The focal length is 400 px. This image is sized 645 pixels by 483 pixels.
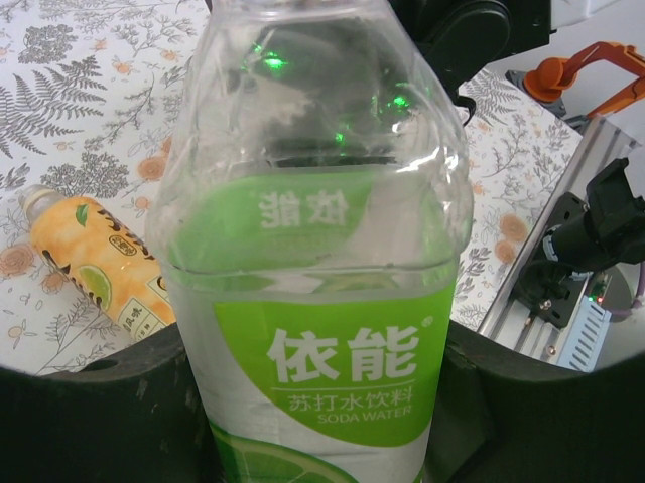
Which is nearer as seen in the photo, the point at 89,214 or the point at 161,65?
the point at 89,214

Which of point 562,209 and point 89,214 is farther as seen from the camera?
point 562,209

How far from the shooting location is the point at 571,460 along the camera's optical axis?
0.155 ft

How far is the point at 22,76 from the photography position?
421 millimetres

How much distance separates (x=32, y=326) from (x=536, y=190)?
593mm

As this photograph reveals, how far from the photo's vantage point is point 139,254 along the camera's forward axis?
31.3 centimetres

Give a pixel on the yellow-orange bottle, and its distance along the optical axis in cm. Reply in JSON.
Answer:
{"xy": [96, 264], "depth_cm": 29.9}

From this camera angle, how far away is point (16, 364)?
309mm

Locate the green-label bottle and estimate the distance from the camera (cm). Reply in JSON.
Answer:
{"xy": [312, 332], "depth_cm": 6.7}

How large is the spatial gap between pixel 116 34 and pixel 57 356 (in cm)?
38.4

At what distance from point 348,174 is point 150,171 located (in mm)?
396

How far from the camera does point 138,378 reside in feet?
0.199

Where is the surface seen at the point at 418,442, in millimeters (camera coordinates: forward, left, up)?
(85, -22, -43)

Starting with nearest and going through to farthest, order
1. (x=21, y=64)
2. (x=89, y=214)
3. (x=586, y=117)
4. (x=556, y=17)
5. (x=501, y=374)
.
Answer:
(x=501, y=374), (x=556, y=17), (x=89, y=214), (x=21, y=64), (x=586, y=117)

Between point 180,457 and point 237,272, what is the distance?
4.1 centimetres

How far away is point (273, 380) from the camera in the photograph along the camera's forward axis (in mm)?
71

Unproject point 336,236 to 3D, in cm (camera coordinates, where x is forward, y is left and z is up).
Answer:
(6.4, -0.3, 0.1)

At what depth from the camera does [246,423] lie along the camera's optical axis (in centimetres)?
7.8

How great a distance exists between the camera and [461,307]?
0.429 metres
